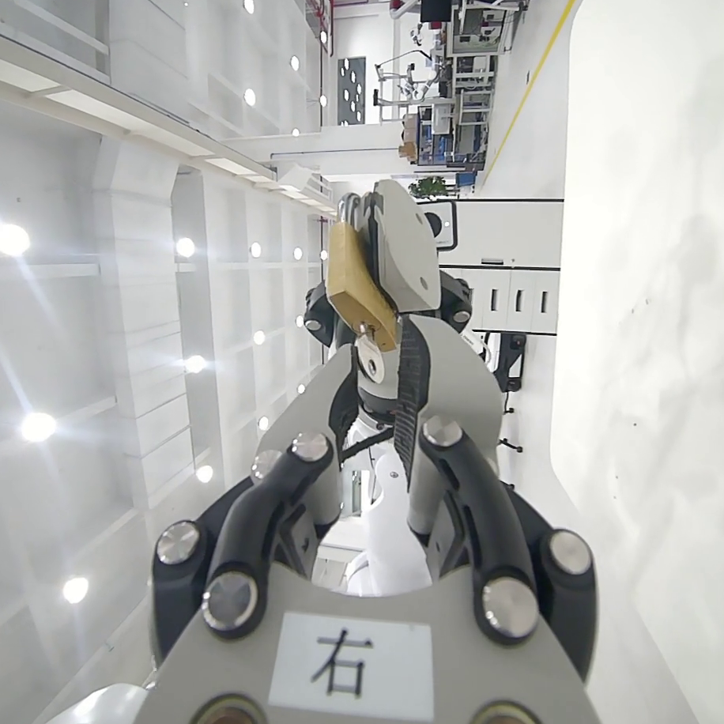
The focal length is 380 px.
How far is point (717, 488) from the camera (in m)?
0.244
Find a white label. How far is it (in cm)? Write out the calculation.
Position in the image: (335, 664)
Edge pixels: (276, 659), (432, 674)
Span in the image = sqrt((432 - 276)^2 + (674 - 659)^2) = 157 px
True span ≈ 2.7 cm
Depth = focal length * true span / span in the image = 380 * 2.7 / 157 = 6.5 cm
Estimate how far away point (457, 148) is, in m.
6.449
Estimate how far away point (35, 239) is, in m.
3.190
